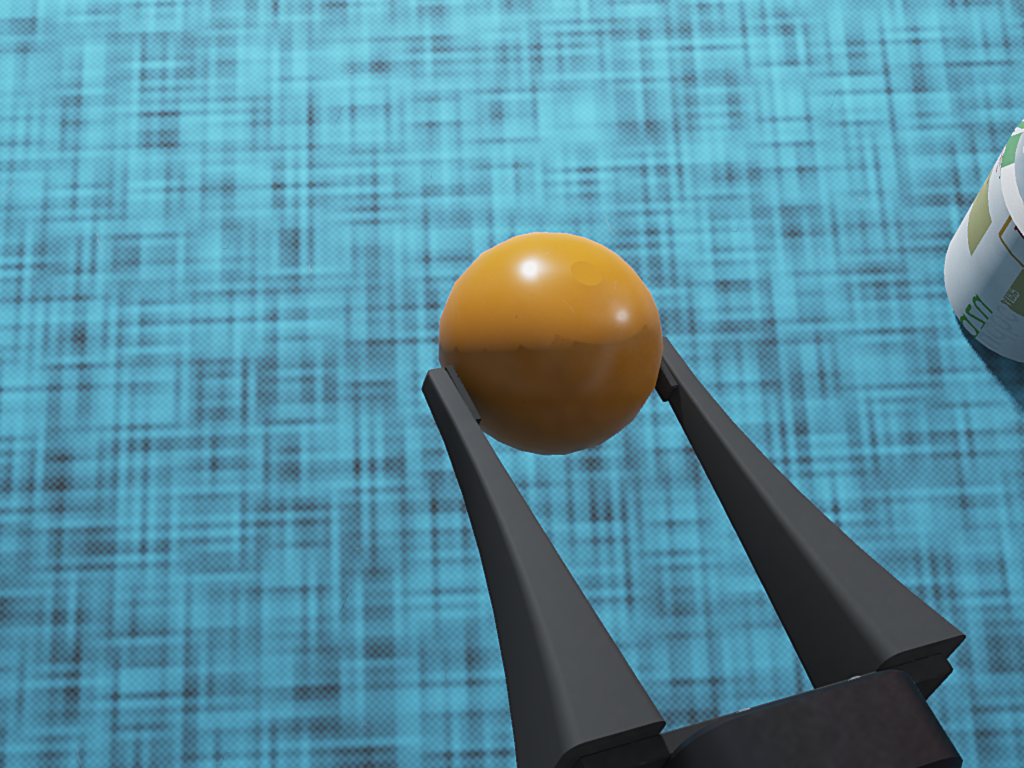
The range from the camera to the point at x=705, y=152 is 707 millimeters.
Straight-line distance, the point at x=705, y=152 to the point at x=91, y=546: 275 millimeters.
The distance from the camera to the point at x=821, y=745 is 416 millimeters.
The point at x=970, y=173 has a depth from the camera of 706 millimeters.
